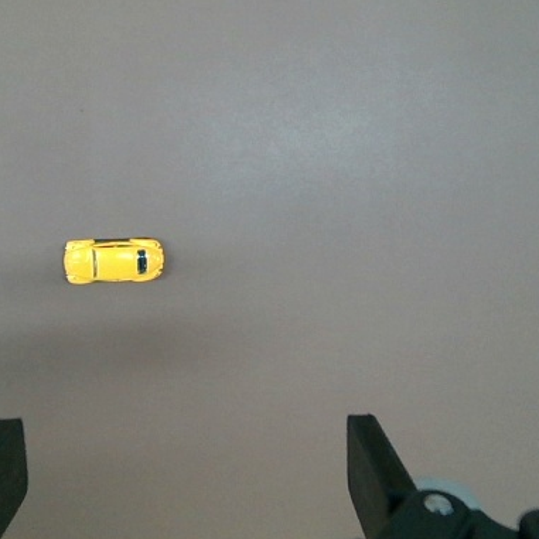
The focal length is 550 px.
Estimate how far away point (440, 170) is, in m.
0.600
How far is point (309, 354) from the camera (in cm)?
61.4
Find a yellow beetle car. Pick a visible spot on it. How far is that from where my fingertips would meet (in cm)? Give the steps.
Where the fingertips would meet: at (188, 425), depth ≈ 16.4 cm
Yellow beetle car: at (125, 259), depth ≈ 57.3 cm
Ahead = object depth - fingertip depth = 57.3 - 16.4 = 40.9 cm
Right of the fingertips ≈ -9.3 cm
Down from the fingertips ≈ -2.4 cm
Straight-line distance = sqrt(ahead^2 + right^2 + down^2) = sqrt(40.9^2 + (-9.3)^2 + (-2.4)^2) = 42.0 cm
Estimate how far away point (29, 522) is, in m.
0.622
